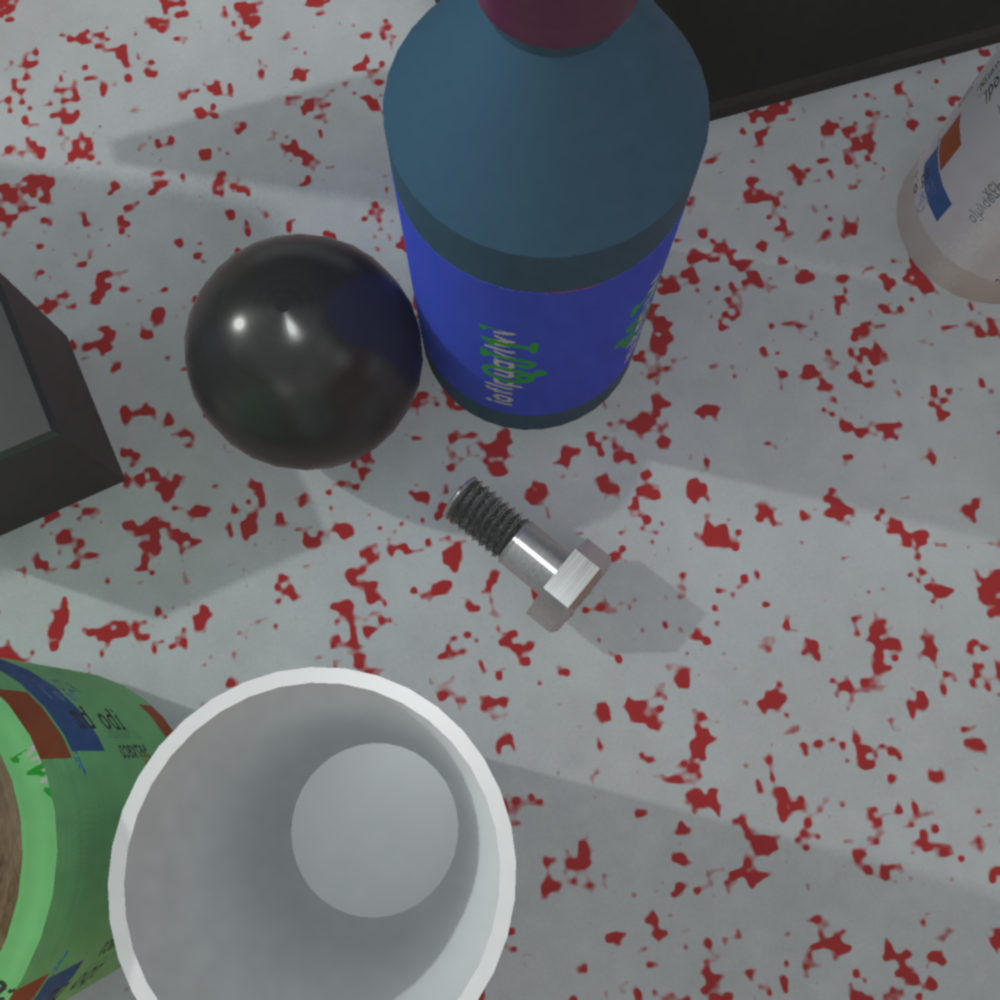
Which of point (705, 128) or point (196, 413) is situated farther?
point (196, 413)

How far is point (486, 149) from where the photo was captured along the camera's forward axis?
19.9cm

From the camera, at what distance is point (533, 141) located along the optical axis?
19.5 cm

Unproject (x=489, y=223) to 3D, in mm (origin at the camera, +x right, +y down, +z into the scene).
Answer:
(-2, -55, 209)

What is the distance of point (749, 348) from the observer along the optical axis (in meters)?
0.34

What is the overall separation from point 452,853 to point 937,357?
0.707 feet

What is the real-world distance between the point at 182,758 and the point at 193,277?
18.6 centimetres

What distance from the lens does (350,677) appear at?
0.672 ft

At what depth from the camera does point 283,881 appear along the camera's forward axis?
0.28 m

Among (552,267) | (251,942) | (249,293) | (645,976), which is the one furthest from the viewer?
(645,976)

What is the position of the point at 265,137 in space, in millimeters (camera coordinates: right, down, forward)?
(-79, -122, 352)

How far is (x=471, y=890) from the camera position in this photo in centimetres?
23.9

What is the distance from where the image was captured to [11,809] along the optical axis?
0.19m

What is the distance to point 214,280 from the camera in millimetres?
279

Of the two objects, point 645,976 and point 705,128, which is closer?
point 705,128

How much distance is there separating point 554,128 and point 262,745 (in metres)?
0.15

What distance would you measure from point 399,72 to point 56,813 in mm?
163
